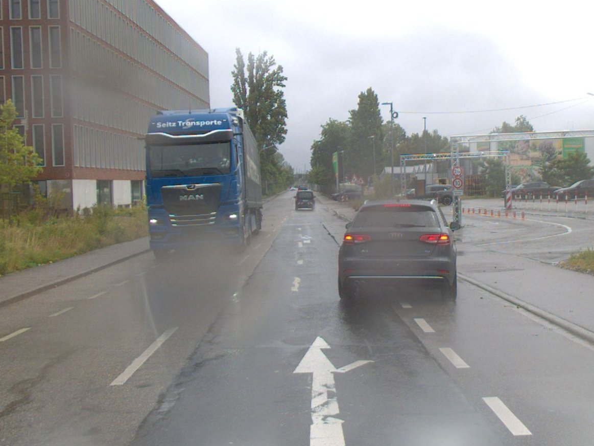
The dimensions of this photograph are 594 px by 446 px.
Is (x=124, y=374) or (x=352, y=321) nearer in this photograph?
(x=124, y=374)

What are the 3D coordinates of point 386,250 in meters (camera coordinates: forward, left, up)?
(11.41, -1.24, -0.36)

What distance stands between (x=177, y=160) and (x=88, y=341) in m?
14.7

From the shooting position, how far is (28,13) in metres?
61.6

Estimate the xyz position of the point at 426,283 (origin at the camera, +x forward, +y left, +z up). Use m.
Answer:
(11.23, -1.78, -0.79)

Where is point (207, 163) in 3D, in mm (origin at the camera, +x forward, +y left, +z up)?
(22685, 2426, 1535)

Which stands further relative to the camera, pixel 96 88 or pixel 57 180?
pixel 96 88

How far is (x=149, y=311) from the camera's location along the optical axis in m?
11.9

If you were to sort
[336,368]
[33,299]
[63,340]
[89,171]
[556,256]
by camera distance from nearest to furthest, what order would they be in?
[336,368]
[63,340]
[33,299]
[556,256]
[89,171]

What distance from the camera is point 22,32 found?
61.5 metres

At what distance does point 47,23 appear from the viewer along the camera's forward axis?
6157 cm

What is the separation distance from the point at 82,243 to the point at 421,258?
17.7 metres

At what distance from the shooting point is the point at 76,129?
207ft

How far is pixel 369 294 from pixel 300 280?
970 mm

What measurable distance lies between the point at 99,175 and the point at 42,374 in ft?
205

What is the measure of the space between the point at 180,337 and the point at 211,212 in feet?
44.2

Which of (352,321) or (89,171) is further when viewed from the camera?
(89,171)

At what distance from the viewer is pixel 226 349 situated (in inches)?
328

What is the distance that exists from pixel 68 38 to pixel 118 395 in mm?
58909

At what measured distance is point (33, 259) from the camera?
2259 centimetres

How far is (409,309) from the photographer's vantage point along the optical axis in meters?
11.1

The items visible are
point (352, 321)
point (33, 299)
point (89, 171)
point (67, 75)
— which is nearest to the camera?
point (352, 321)

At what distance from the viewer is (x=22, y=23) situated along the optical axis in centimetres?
6170
